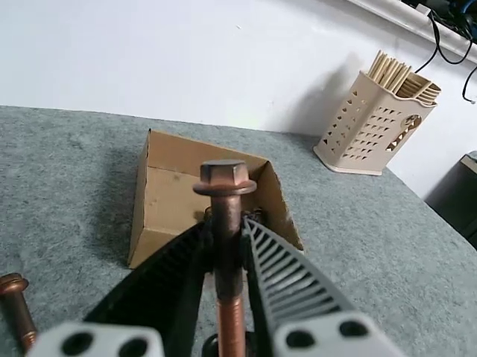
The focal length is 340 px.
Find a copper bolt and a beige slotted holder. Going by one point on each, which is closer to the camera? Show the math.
Copper bolt: pixel (13, 284), depth ≈ 23.3 cm
Beige slotted holder: pixel (373, 123), depth ≈ 54.3 cm
Comparison: 23.3 < 54.3
Closer to the camera: copper bolt
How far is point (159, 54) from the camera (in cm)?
43.6
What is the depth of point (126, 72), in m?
0.432
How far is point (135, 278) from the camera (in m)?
0.096
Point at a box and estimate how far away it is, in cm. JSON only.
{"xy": [168, 207], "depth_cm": 36.1}
